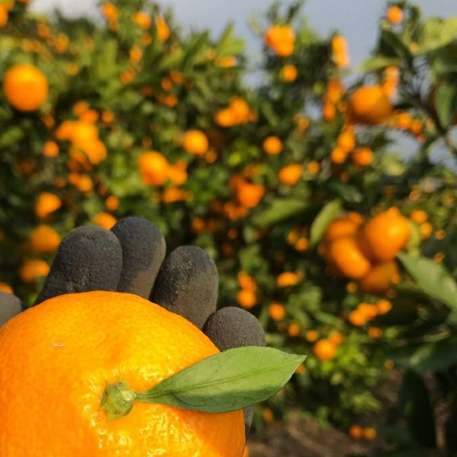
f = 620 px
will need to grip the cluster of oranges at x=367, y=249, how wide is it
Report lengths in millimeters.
Approximately 120 millimeters.
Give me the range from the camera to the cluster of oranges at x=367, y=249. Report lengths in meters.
0.819 meters, roughly.
